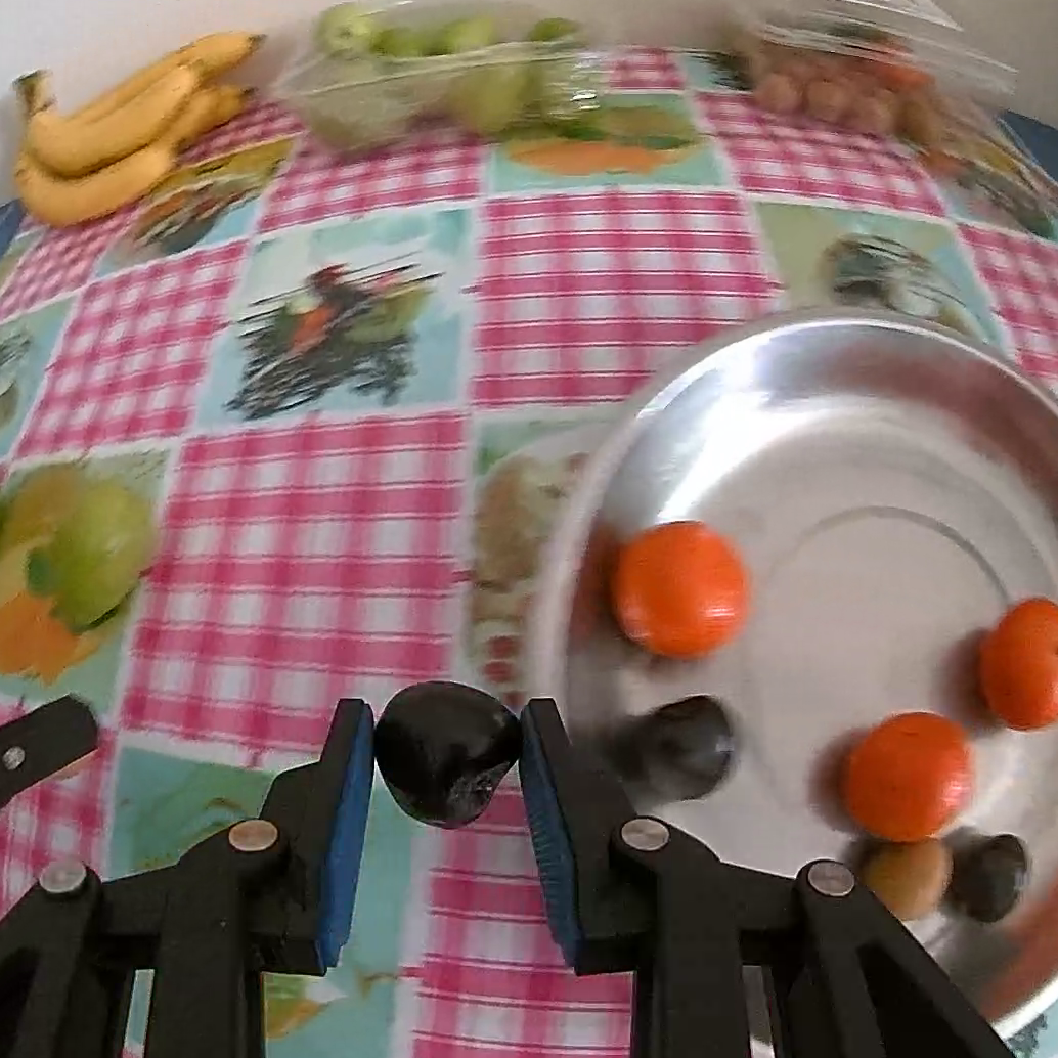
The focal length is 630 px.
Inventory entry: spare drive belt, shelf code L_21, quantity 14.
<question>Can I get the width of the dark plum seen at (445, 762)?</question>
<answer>2.6 centimeters</answer>
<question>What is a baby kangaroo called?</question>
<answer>A joey</answer>
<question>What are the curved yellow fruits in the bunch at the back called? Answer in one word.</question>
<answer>Bananas</answer>
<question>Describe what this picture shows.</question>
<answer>A black gripper holds a dark, round fruit beside a shiny metal dish with orange and dark fruits in it, on a pink checked tablecloth with more fruit at the back.</answer>
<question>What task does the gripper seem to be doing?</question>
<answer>Sorting or moving fruit</answer>
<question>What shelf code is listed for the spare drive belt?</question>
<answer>The shelf code is L_21.</answer>
